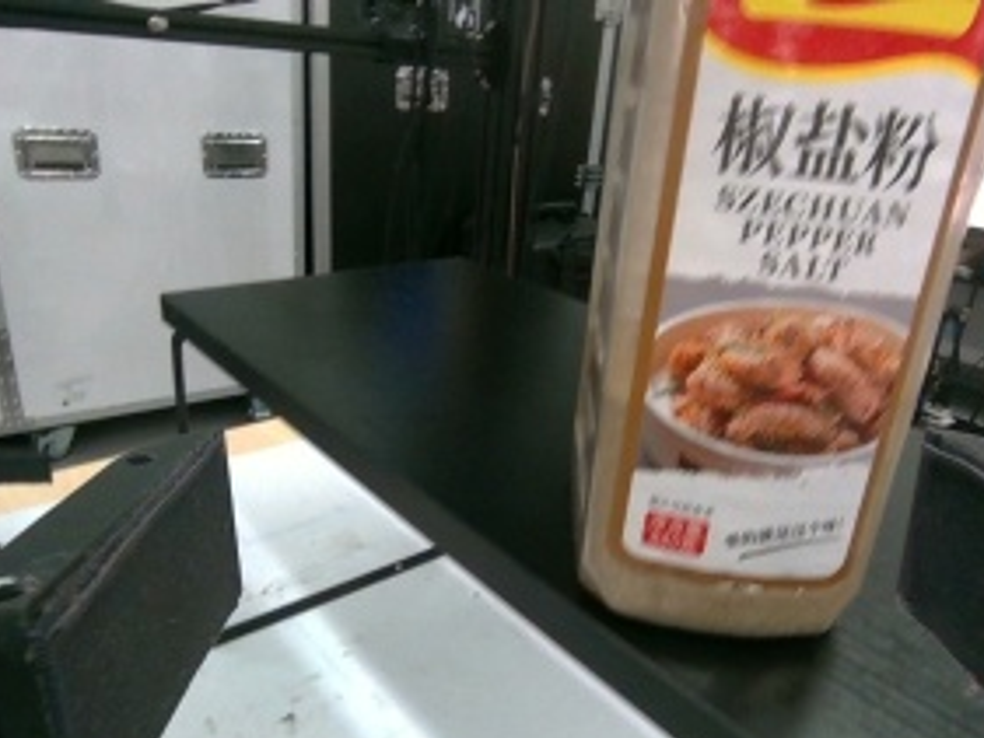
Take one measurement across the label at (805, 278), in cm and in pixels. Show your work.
Physical size ~ 5.2 cm
Edges: (667, 241), (913, 308)
Apparent size = sqrt((913 - 667)**2 + (308 - 241)**2) = 255 px
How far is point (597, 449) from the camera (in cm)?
17.8
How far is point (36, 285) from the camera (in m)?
1.721
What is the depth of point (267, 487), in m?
0.635
